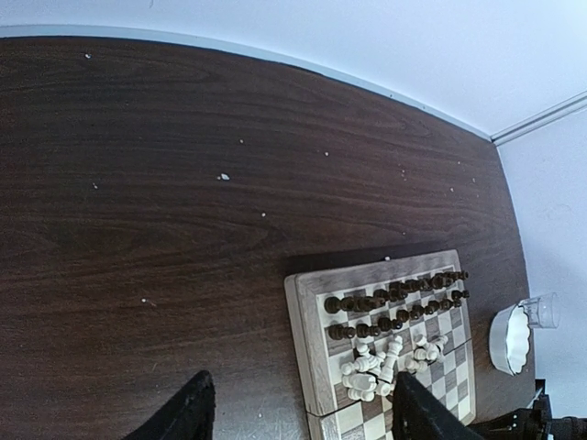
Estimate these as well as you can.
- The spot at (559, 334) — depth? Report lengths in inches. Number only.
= 23.0
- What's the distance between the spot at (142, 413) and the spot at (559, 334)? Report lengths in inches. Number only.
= 35.5
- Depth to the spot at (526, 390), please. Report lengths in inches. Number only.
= 21.7
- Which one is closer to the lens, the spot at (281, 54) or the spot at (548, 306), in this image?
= spot at (281, 54)
